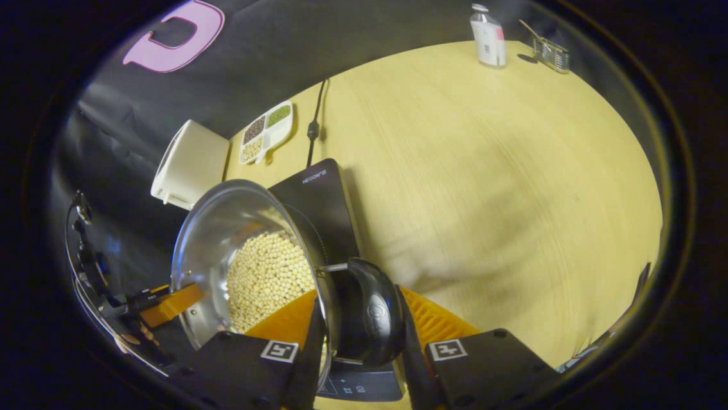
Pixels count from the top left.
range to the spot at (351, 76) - 392 mm
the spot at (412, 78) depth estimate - 321 mm
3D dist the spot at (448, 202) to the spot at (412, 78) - 290 mm
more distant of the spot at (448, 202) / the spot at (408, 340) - the spot at (448, 202)
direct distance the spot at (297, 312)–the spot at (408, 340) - 67 mm
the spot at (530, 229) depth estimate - 173 mm
